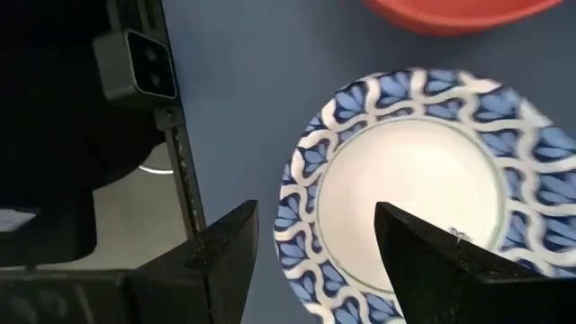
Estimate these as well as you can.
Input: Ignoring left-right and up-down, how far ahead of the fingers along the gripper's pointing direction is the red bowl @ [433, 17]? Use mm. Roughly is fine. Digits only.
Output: 60
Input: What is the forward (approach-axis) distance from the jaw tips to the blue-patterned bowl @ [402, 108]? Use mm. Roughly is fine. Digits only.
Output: 93
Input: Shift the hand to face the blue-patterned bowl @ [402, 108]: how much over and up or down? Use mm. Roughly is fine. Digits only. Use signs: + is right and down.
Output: +62, -23
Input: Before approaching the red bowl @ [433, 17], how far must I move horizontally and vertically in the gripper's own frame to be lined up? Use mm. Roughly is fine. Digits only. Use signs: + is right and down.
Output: +59, -73
